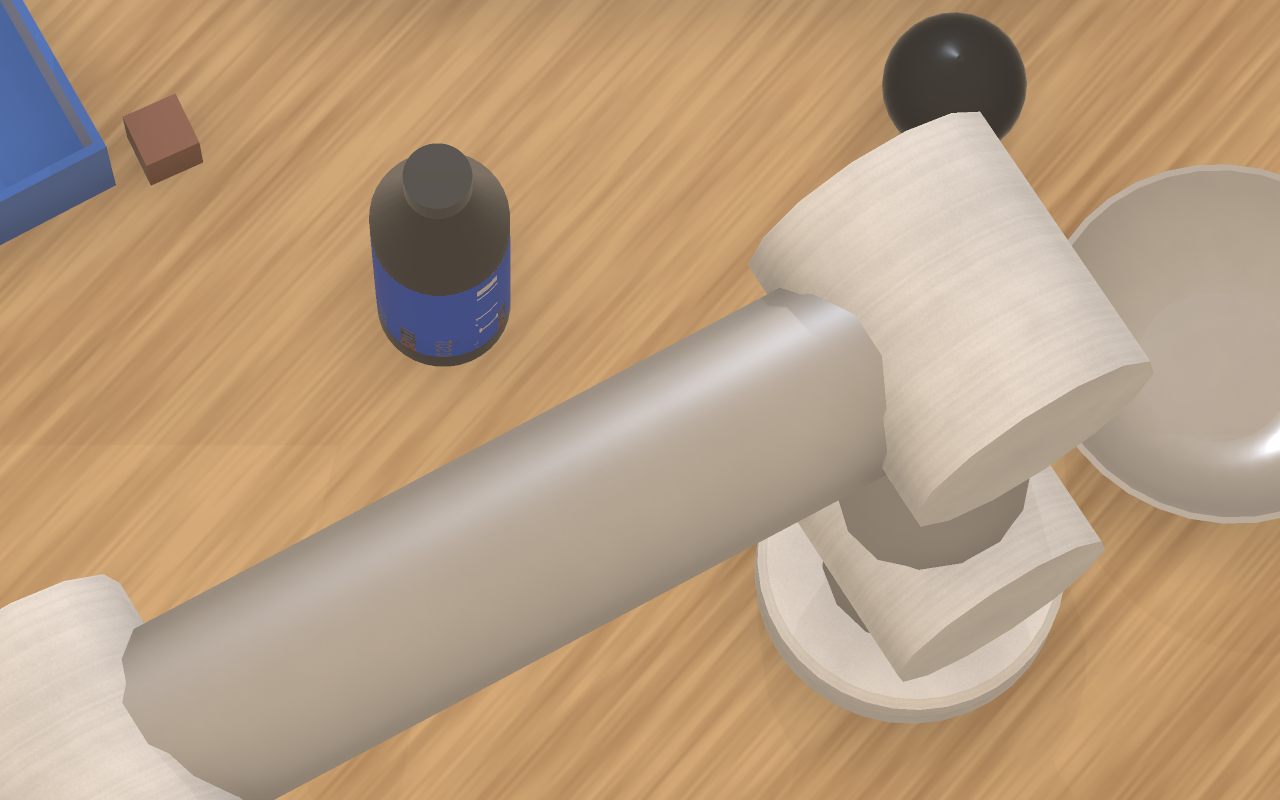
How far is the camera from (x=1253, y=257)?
2179 millimetres

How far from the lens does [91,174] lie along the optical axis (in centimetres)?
215.8

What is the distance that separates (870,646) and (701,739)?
0.293 ft

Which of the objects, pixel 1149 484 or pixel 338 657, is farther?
pixel 1149 484

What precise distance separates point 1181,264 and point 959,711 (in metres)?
0.241

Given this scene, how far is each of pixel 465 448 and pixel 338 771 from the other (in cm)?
16.2

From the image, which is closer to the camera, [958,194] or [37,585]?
[958,194]

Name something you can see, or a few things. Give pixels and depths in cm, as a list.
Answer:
- cube [163, 139]: 216.5 cm

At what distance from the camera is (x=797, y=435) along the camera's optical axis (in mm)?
1707

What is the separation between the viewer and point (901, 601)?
197.4cm

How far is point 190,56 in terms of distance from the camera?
2207 millimetres

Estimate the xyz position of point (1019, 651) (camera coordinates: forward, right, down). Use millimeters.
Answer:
(2094, 170, 113)

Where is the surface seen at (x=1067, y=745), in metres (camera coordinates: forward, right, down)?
(2.118, 0.194, 0.156)

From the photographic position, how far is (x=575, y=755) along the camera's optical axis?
2.111 metres

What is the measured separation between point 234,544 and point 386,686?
0.444 metres

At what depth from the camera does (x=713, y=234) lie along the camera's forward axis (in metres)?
2.187

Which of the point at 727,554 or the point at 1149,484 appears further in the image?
the point at 1149,484

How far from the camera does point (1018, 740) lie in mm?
2118
